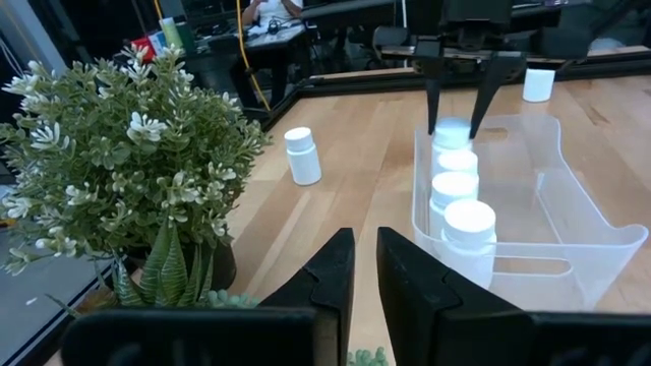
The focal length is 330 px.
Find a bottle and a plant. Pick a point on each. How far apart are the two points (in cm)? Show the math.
Bottle: at (299, 142), depth ≈ 43.2 cm
Plant: at (134, 146), depth ≈ 21.3 cm
Difference in the image plane ≈ 9.4 cm
Depth difference = 43.2 - 21.3 = 21.9 cm
Total distance = √(difference in the image plane² + depth difference²) = √(9.4² + 21.9²) = 23.8 cm
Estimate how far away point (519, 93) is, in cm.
60.8
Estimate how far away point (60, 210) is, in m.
0.205
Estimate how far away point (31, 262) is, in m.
0.212
